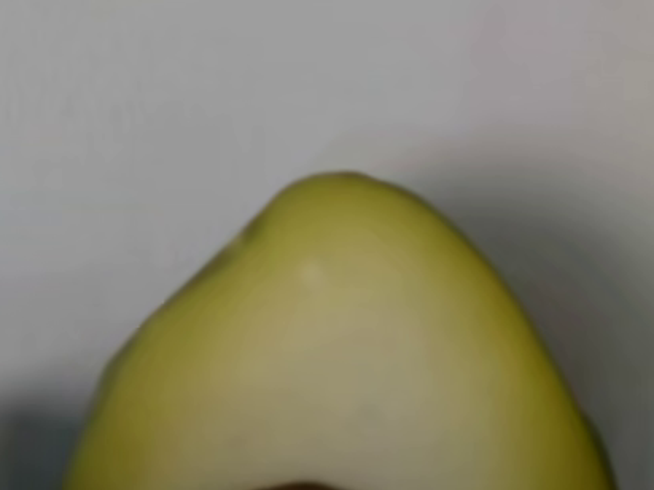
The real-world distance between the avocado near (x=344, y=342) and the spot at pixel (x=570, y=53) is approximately 0.053 m.
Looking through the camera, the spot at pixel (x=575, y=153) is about 0.127 m away.
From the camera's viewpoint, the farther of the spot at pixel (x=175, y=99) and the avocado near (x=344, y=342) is the spot at pixel (x=175, y=99).
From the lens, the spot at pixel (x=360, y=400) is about 0.095 m away.
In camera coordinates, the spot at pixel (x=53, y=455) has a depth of 0.126 m.
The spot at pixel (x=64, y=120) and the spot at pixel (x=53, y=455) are 0.044 m apart.
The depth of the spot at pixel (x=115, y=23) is 0.115 m.
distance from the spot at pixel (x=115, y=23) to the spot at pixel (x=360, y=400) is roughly 0.055 m
